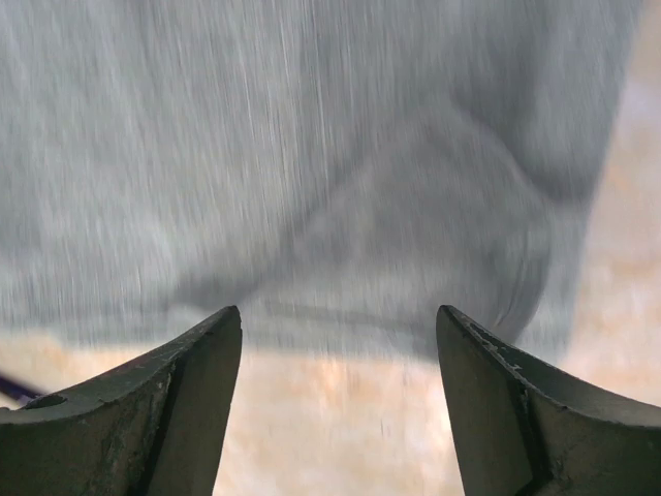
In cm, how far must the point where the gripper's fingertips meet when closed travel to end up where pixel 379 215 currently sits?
4.1

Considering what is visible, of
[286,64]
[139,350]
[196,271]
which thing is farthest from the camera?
[139,350]

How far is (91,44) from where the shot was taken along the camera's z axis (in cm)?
15.7

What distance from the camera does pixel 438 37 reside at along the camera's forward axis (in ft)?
0.430

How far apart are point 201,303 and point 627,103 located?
18.3 centimetres

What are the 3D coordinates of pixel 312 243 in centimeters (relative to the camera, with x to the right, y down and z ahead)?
(-0.7, -0.2, 17.9)

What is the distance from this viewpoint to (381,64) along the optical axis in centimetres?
13.9

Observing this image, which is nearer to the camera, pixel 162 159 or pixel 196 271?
pixel 162 159

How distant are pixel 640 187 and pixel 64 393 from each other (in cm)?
16.5

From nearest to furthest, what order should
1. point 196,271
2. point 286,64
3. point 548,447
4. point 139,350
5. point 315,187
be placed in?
point 548,447, point 286,64, point 315,187, point 196,271, point 139,350

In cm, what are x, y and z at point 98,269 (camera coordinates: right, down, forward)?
(-11.0, 1.0, 21.6)

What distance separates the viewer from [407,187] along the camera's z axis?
0.519 ft

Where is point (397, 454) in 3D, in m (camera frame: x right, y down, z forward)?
(0.036, 0.112, 0.240)

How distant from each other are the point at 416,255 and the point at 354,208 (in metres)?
0.030

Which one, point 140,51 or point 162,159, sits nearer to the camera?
point 140,51

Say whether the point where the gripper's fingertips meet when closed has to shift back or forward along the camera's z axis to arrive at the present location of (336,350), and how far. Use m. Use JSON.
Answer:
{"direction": "forward", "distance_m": 0.059}

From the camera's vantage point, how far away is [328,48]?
140 millimetres

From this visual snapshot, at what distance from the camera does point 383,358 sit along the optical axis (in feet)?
0.670

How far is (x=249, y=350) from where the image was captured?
0.730 ft

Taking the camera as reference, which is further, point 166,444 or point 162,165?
point 162,165

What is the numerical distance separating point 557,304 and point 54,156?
0.210 m

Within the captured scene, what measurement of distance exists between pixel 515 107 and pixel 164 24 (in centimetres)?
11.6

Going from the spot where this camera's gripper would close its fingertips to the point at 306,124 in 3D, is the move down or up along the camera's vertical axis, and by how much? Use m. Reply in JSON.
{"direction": "up", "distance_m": 0.064}

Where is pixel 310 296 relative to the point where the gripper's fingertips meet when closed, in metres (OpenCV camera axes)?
(-0.011, -0.001, 0.044)

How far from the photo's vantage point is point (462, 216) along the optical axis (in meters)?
0.159

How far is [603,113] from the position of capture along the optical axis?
0.131 m

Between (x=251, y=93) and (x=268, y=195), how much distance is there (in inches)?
1.49
